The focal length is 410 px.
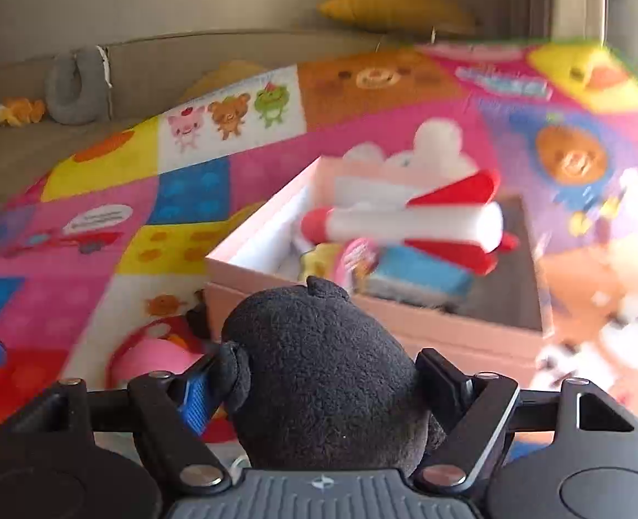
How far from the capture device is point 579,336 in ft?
0.91

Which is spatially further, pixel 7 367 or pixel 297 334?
pixel 7 367

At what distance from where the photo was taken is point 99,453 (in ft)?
0.18

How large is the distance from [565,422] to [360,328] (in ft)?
0.21

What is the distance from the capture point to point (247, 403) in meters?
0.10

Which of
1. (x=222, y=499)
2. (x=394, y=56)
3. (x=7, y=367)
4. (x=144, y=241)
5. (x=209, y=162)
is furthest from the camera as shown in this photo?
(x=394, y=56)

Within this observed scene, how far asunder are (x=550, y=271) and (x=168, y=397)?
36.9cm

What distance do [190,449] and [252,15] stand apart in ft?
4.67

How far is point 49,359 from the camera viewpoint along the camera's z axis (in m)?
0.24

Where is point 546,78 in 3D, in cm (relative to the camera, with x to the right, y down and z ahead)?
(35.0, -27.7, 51.8)

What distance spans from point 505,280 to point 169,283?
264 mm

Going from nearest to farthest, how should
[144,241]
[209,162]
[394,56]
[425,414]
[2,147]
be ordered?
[425,414]
[144,241]
[209,162]
[394,56]
[2,147]

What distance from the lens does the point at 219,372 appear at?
101mm

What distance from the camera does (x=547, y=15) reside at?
537 mm

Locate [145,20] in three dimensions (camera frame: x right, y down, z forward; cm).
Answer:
(-66.4, -91.1, 128.0)

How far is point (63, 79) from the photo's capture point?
1199mm

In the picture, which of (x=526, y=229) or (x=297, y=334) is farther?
(x=526, y=229)

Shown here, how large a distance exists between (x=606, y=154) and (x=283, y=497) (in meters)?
0.47

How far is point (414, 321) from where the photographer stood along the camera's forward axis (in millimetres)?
199

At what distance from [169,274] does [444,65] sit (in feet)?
1.47

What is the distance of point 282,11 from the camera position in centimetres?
116.4

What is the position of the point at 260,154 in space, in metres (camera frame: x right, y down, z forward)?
(-0.067, -0.121, 0.462)

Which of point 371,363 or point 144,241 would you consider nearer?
point 371,363
